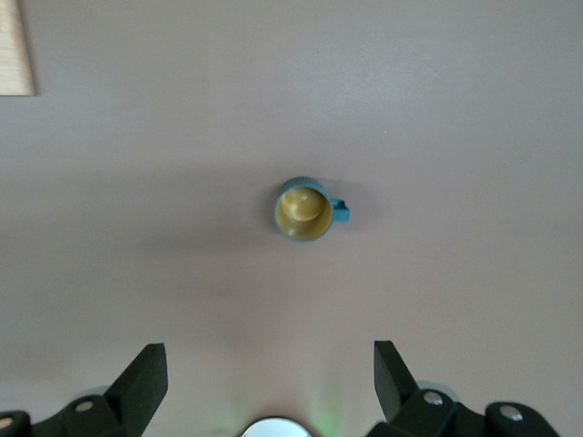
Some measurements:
What's the forward offset of the cup from the fingertips along the tool axis? [mm] No need to be exact.
About 412mm.
Which direction and how far sideways to align the fingertips with the cup? [mm] No need to be exact.
Right 32mm.
Figure out if the end effector must move up or down in its own image frame to point at the cup.
Up.
